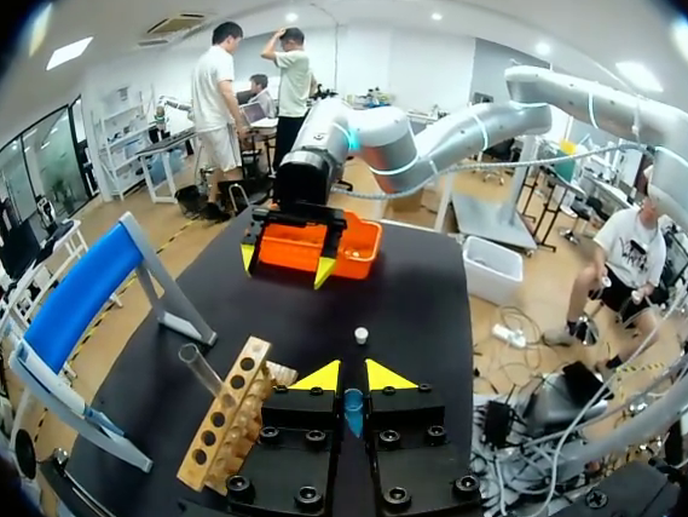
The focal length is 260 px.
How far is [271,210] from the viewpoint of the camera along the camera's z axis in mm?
357

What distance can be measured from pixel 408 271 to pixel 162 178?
412.2 cm

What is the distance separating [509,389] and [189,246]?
2.530 metres

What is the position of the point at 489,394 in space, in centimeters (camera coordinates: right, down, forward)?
(72.9, 68.0, 101.4)

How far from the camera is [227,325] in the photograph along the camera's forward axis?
18.22 inches

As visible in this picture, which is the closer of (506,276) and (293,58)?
(506,276)

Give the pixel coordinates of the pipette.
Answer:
(353, 412)

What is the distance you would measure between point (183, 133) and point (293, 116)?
186.2cm

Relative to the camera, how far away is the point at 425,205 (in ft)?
8.275

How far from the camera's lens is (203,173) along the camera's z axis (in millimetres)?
2650

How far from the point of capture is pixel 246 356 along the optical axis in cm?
32.4

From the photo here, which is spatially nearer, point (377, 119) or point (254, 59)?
point (377, 119)

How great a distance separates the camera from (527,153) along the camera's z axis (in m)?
1.729

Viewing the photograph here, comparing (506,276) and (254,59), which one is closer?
(506,276)

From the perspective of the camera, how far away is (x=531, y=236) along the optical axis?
1989 millimetres

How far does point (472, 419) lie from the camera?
319mm

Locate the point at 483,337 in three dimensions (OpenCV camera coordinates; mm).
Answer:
(812, 456, 1296)

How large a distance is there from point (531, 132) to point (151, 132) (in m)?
5.416
